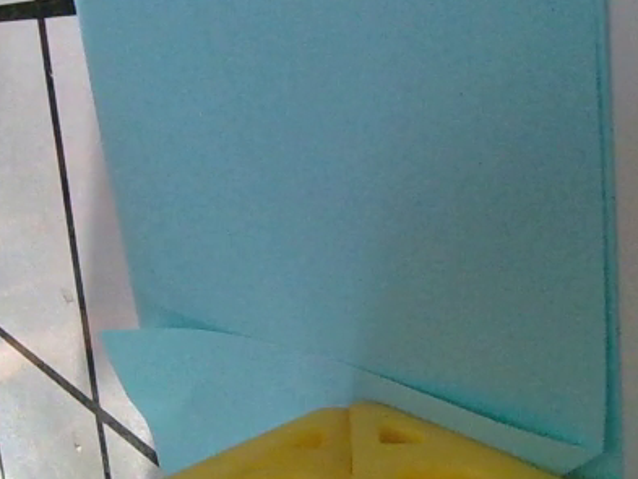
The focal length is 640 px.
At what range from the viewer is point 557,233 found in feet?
0.214

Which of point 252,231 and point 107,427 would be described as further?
point 107,427

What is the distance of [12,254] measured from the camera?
0.190 meters

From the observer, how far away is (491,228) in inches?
2.78

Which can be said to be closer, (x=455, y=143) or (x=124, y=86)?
(x=455, y=143)

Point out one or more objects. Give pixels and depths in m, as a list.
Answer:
- paper (353, 83): 0.079 m

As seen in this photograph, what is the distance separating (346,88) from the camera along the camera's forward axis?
3.16 inches

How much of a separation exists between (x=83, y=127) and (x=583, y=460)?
114mm

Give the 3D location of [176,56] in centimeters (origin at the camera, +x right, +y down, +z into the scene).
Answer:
(-2.4, -3.0, 10.5)

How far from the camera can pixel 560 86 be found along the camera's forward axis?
0.061 meters

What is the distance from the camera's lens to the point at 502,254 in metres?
0.070

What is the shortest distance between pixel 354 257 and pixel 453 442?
26mm

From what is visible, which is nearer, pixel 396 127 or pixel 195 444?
pixel 396 127

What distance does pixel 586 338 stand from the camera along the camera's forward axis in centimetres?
6.6

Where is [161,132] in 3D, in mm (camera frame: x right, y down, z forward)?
(-28, -19, 113)

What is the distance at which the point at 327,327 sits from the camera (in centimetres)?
9.4

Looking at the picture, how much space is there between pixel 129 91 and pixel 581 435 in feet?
0.308
